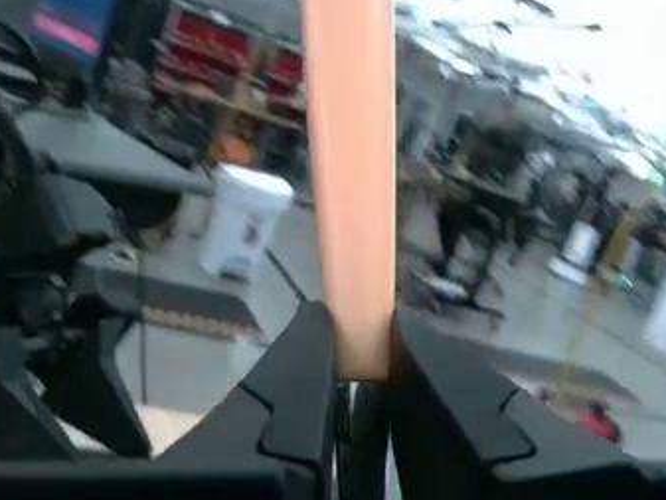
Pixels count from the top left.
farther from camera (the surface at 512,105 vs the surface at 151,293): The surface at 512,105.
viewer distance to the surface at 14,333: 0.3 metres.
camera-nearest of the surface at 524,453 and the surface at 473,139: The surface at 524,453.
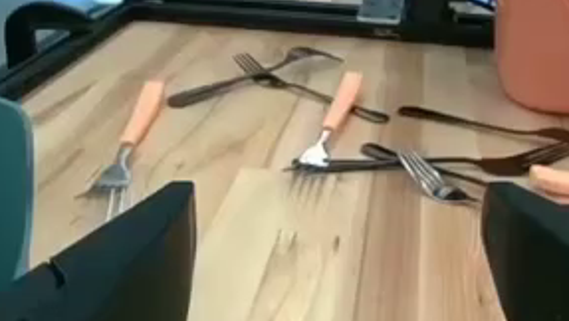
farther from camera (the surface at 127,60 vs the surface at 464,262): The surface at 127,60.
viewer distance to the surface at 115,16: 0.8 metres.
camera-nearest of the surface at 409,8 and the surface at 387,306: The surface at 387,306.
